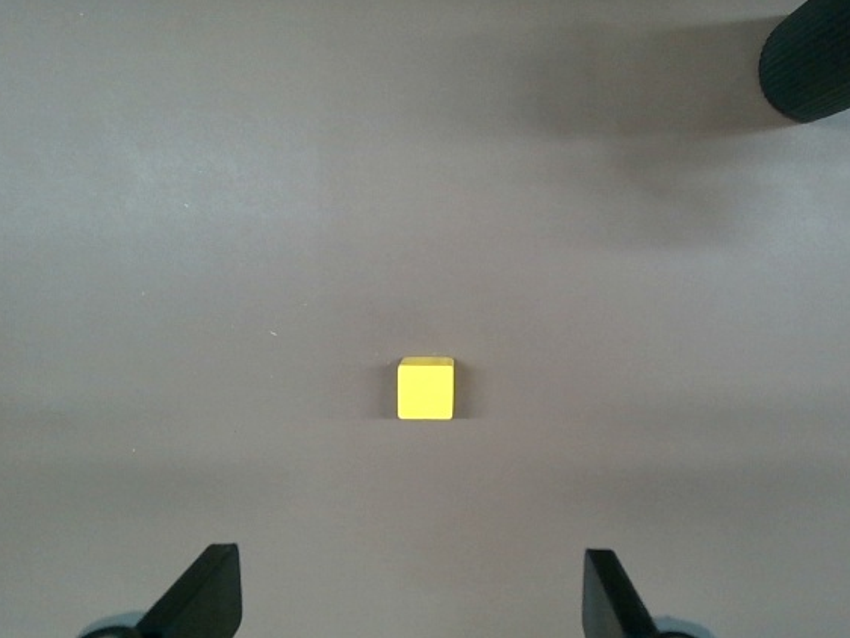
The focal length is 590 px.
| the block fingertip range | 14.0in. |
